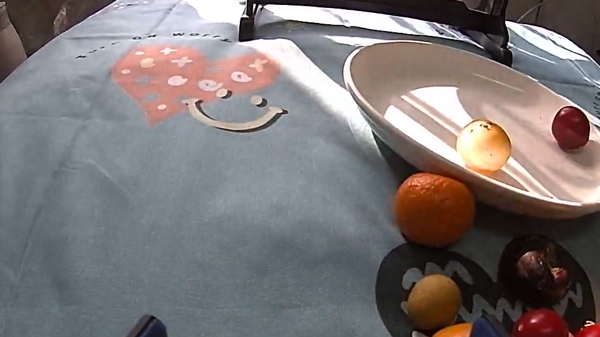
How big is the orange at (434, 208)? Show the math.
Actual span: about 3.8 cm
Edges: (427, 245), (441, 175)
Span in pixels = sqrt((441 - 427)^2 + (245 - 175)^2) = 71 px
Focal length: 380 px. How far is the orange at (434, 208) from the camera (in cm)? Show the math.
Distance from the camera = focal length * actual span / span in pixels = 380 * 3.8 / 71 = 20.3 cm
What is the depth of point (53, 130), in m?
0.237
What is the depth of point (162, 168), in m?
0.228
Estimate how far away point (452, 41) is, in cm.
47.8
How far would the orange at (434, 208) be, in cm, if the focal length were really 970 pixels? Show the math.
Distance from the camera = focal length * actual span / span in pixels = 970 * 3.8 / 71 = 51.9 cm
